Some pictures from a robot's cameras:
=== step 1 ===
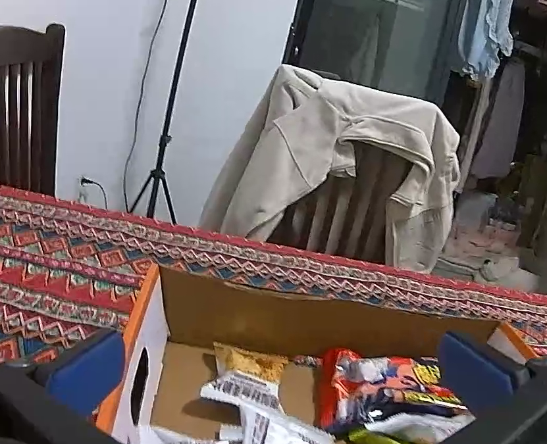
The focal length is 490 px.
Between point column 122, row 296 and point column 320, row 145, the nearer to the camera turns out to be point column 122, row 296.
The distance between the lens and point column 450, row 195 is 1.214m.
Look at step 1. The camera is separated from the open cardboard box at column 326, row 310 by 0.414m.
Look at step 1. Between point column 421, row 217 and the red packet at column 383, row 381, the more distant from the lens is point column 421, row 217.
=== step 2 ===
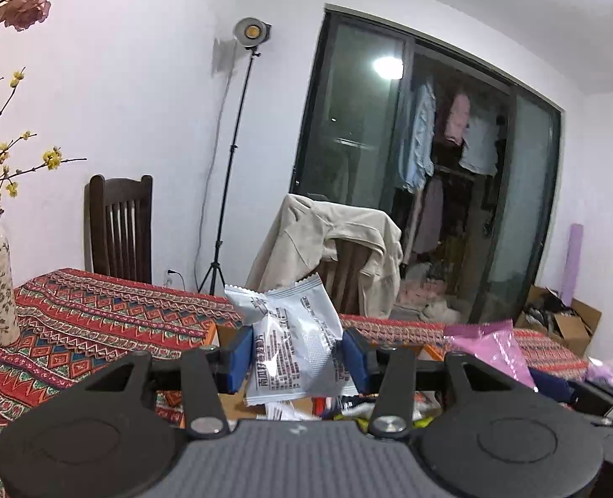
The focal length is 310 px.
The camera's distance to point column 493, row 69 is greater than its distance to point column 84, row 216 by 1.216m.
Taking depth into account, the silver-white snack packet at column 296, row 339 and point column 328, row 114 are 2.094m apart.
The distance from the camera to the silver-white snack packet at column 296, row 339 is 0.143m.
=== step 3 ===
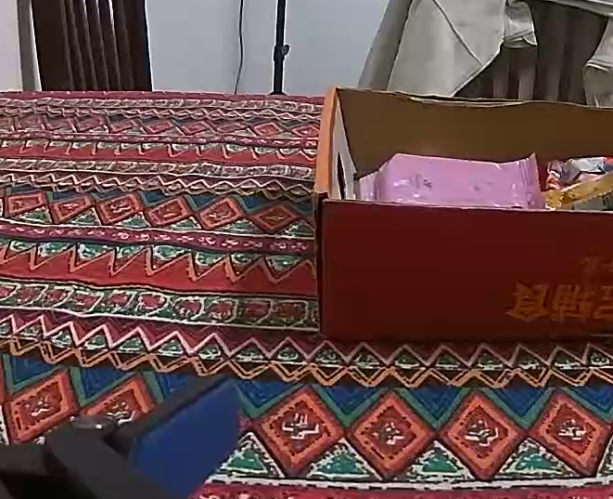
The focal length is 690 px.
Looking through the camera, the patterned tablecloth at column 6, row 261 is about 0.394m away.
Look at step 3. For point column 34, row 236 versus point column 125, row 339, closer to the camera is point column 125, row 339.
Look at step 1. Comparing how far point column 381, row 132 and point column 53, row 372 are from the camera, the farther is point column 381, row 132.
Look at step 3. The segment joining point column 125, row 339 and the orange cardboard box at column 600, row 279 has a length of 0.226m.
